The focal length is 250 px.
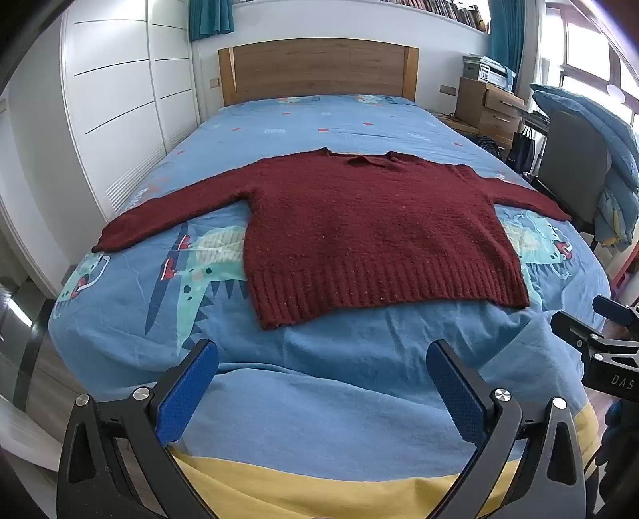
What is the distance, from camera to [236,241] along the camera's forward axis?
389 millimetres

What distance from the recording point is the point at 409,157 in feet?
1.862

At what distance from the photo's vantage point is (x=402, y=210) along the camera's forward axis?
38.8cm

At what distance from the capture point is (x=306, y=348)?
0.276 m

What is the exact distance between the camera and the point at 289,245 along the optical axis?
13.62 inches

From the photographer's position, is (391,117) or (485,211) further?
(391,117)

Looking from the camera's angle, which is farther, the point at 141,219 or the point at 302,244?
the point at 141,219

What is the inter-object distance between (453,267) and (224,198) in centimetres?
42.6

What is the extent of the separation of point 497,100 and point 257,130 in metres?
1.732

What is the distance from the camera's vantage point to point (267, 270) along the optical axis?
0.328 meters

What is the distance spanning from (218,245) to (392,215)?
290mm

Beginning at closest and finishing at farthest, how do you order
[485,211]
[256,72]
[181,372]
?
[181,372]
[485,211]
[256,72]

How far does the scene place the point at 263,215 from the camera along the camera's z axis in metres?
0.393

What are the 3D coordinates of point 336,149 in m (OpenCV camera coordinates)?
(0.037, -0.337, 0.636)

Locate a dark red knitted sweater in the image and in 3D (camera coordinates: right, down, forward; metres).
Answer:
(367, 223), at (0.066, -0.067, 0.362)

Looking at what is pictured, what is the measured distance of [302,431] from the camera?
0.192 metres

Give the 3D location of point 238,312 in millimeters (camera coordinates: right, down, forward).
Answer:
(-113, 58, 311)

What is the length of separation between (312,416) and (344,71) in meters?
2.003

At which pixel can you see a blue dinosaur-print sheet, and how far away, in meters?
(320, 123), 0.843 meters

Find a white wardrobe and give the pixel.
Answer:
[116, 100]

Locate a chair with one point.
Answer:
[571,159]

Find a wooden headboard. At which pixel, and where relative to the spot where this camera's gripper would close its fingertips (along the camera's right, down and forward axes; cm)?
(320, 68), offset (-2.4, -150.9, 123.5)
